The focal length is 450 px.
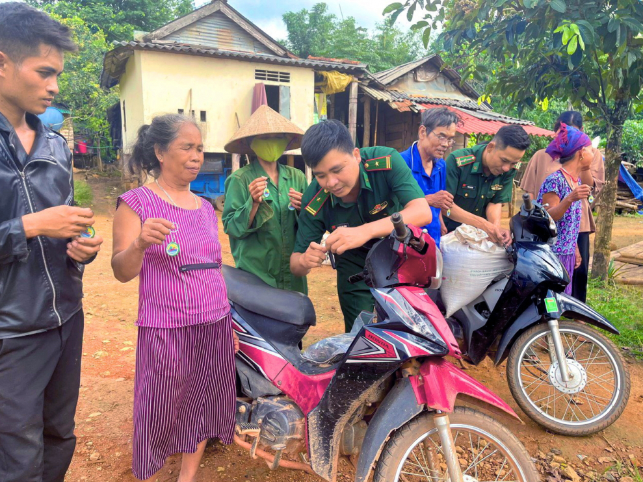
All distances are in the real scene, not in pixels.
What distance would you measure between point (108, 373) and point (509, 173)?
3.46 meters

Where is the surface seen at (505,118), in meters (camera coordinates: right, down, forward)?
(5.99, -3.99, 14.76)

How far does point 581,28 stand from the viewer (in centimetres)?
319

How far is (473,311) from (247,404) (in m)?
1.47

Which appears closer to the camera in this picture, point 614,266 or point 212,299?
point 212,299

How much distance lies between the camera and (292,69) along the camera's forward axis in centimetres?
1250

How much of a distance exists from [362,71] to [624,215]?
29.5ft

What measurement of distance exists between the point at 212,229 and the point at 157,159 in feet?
1.34

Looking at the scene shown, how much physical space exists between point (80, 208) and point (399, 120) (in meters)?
13.8

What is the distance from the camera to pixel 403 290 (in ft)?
5.89

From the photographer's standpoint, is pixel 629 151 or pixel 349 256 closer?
pixel 349 256

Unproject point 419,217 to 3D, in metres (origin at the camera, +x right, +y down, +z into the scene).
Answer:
(0.46, -0.11, 2.12)

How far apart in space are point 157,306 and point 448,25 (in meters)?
3.73

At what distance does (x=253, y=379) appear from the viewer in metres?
2.21

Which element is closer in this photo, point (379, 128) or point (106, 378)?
point (106, 378)

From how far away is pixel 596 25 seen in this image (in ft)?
10.9

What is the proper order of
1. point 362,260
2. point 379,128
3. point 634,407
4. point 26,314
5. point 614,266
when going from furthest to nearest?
point 379,128 → point 614,266 → point 634,407 → point 362,260 → point 26,314

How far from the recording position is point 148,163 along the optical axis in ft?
6.88

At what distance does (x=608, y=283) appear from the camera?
5.29m

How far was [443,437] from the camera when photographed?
1661mm

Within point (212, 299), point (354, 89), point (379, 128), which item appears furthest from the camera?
point (379, 128)

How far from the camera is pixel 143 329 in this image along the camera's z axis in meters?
1.93

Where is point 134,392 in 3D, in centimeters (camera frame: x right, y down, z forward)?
(-81, 66, 197)
